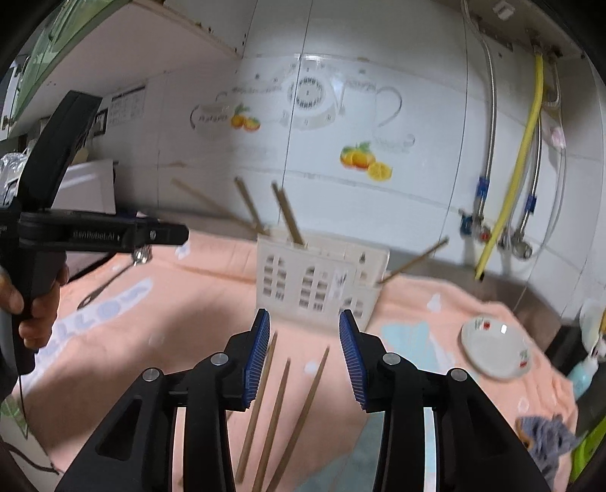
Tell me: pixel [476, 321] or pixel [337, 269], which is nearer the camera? pixel [337, 269]
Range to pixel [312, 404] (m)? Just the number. 0.245
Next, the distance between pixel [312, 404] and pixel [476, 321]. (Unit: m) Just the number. 0.378
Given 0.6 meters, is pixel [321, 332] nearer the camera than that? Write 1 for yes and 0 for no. 1
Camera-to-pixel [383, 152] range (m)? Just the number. 0.372
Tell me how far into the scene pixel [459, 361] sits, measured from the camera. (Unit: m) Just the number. 0.315
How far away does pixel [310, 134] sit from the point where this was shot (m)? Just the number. 0.384
